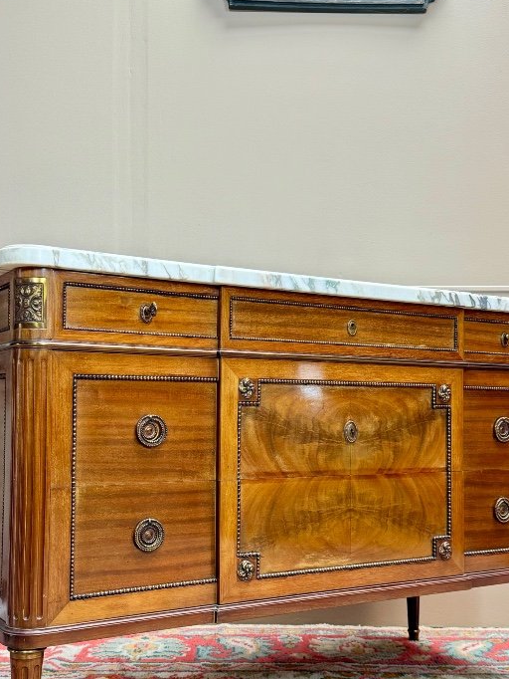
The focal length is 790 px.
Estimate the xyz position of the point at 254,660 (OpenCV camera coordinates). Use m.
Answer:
(0.00, 1.02, 2.43)

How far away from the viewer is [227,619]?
1.68 metres

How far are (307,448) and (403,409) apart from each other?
12.0 inches

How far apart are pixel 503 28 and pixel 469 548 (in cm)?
202

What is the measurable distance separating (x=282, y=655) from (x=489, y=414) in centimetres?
103

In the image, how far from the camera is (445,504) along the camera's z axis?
2053mm

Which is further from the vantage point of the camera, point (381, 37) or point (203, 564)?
point (381, 37)

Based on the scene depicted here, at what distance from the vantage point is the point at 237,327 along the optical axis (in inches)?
69.1

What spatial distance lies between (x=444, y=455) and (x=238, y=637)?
44.4 inches

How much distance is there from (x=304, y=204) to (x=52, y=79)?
1036mm

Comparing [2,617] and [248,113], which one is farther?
[248,113]

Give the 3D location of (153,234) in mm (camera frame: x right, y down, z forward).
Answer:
(-373, -384, 2936)

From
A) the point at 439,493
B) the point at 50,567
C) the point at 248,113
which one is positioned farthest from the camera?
the point at 248,113

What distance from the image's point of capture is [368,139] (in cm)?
301

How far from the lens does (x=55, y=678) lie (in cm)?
225

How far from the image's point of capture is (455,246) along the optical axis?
3001 millimetres

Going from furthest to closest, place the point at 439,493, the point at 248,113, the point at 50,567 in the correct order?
the point at 248,113, the point at 439,493, the point at 50,567

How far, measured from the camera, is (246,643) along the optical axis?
2620 millimetres

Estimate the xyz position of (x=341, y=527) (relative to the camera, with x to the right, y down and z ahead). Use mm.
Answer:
(211, 454, 1878)

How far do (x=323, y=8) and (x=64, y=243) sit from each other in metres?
1.29

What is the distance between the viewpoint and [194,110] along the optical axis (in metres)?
2.98

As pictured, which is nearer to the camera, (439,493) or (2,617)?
(2,617)

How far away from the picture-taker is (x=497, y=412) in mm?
2193
